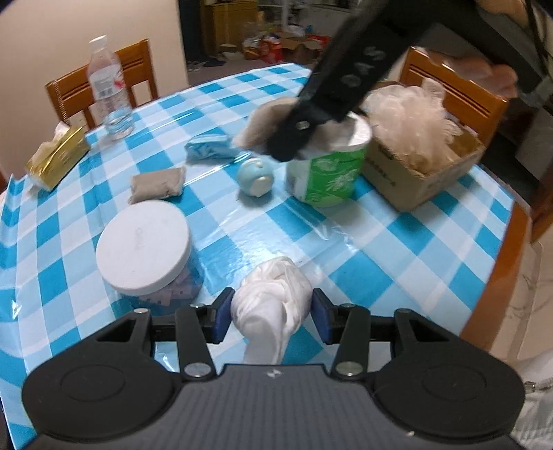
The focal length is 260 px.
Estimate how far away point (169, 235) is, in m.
0.211
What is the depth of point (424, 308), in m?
0.242
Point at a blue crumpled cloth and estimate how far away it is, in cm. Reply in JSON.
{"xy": [207, 149], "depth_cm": 36.3}
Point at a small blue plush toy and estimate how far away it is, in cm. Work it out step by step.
Position in the image: (256, 178)
Endpoints: (237, 177), (273, 177)
Size in pixels = 273 - 237 = 36 px
Real size ≈ 4.5 cm
Distance from the camera = focal length * real size / size in pixels = 260 * 4.5 / 36 = 32.5 cm
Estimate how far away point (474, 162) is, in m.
0.356
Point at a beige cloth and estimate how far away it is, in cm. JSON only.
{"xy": [263, 125], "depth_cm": 14.6}
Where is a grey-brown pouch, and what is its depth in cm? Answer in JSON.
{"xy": [157, 183], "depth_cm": 32.1}
